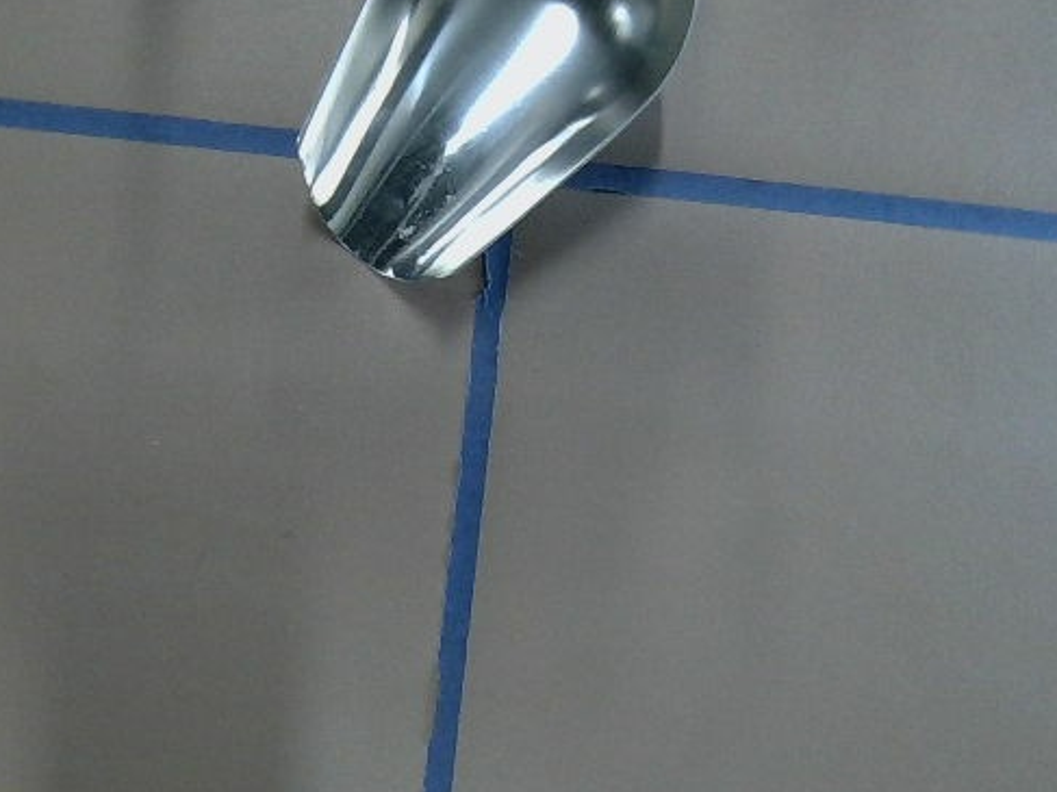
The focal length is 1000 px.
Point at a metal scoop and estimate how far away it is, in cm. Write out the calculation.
Location: (480, 79)
Edges: (307, 122), (628, 122)
Apparent size = 628 - 307 = 321 px
Physical size ≈ 10.8 cm
Depth = focal length × physical size / apparent size = 1000 × 10.8 / 321 = 33.6 cm
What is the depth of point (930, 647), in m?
0.361
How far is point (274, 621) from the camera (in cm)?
36.0
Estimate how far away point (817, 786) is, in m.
0.361
